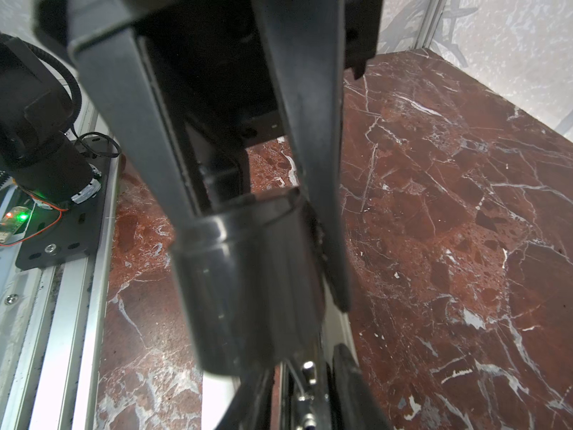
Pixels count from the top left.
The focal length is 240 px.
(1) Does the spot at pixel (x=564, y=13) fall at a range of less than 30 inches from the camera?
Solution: yep
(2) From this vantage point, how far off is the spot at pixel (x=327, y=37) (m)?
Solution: 0.05
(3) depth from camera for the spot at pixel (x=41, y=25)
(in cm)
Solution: 7
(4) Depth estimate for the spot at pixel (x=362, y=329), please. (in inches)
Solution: 9
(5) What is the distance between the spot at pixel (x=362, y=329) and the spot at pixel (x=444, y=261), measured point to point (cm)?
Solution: 13
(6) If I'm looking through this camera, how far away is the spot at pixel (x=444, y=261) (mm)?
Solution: 263
